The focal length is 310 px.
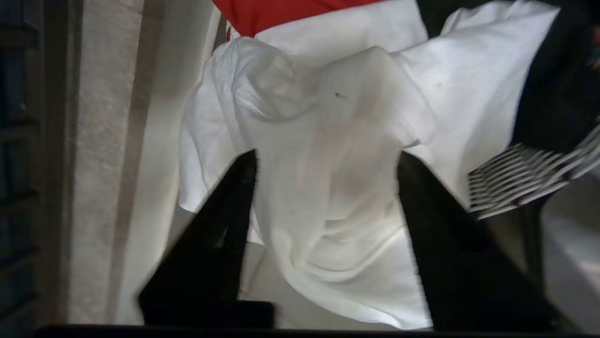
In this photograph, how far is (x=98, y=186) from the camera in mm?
516

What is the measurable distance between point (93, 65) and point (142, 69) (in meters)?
0.07

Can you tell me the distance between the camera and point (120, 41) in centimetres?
41.6

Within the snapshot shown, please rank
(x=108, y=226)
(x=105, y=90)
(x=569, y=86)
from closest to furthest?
(x=569, y=86)
(x=105, y=90)
(x=108, y=226)

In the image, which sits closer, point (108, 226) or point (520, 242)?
point (520, 242)

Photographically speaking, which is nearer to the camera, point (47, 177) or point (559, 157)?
point (559, 157)

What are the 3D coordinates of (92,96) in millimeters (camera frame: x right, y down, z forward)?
(-303, -112, 454)

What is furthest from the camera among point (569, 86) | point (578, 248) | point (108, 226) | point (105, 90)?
point (108, 226)

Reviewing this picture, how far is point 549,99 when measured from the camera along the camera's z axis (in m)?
0.27

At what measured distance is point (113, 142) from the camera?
47.9cm

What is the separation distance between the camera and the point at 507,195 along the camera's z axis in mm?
288

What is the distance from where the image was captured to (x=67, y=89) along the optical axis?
1.420 ft

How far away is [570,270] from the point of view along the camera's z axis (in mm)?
369

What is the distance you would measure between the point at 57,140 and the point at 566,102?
2.039ft

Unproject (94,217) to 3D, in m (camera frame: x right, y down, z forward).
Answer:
(-0.359, 0.080, 0.543)

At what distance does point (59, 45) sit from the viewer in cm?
39.6

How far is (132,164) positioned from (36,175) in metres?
0.14

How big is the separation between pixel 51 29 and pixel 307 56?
0.36 m

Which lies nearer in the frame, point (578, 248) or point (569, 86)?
point (569, 86)

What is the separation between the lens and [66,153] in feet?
1.57

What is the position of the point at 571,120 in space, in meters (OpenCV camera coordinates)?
(0.235, -0.044, 0.261)

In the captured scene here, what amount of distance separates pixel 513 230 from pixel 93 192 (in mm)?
629

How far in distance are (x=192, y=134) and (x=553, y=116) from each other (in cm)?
30.9
